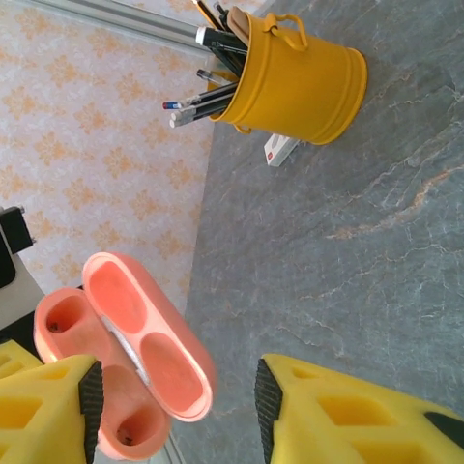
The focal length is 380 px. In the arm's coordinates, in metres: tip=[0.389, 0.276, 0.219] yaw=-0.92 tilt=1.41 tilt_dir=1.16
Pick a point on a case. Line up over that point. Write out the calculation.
Case: pixel (126, 358)
Where the gripper would land: right of the image
Gap right in the image ≈ -0.034 m
Gap up in the image ≈ 0.011 m
Image right, in the arm's axes = (cos(yaw), sin(yaw)) = (cos(-0.92), sin(-0.92)) = (0.606, -0.796)
Image up, in the arm's axes = (-sin(yaw), cos(yaw)) = (0.796, 0.606)
Move = gap right × image right + gap up × image up = -0.034 × (0.606, -0.796) + 0.011 × (0.796, 0.606) = (-0.012, 0.034) m
Target = tip + move = (0.389, 0.276) + (-0.012, 0.034) = (0.377, 0.310) m
Distance to move = √((-0.012)² + 0.034²) = 0.036 m
Lined up already (within 0.02 m)? 0.036 ≥ 0.02, so no
